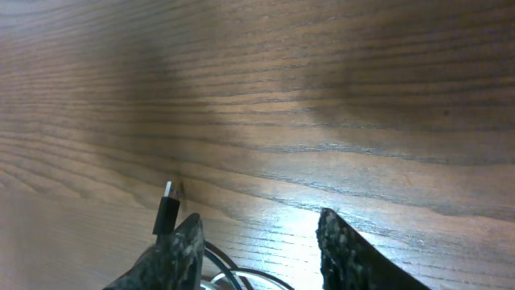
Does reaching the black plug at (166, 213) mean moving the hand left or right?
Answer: left
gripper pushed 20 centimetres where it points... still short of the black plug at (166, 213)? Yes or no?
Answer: no
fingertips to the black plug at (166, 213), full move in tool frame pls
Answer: 6.4 centimetres to the left, then 5.2 centimetres down, then 7.7 centimetres forward
